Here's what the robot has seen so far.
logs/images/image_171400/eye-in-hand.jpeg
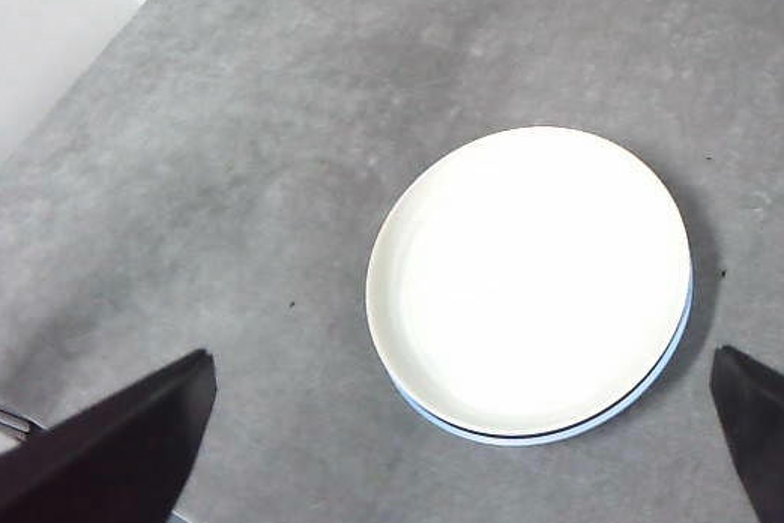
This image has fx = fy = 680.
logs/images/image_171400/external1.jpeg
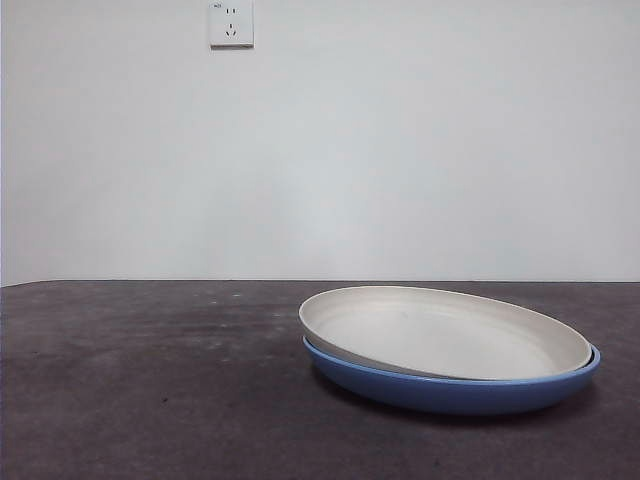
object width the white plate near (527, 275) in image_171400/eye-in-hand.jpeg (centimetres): 20.2
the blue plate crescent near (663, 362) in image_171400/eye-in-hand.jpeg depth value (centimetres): 36.5
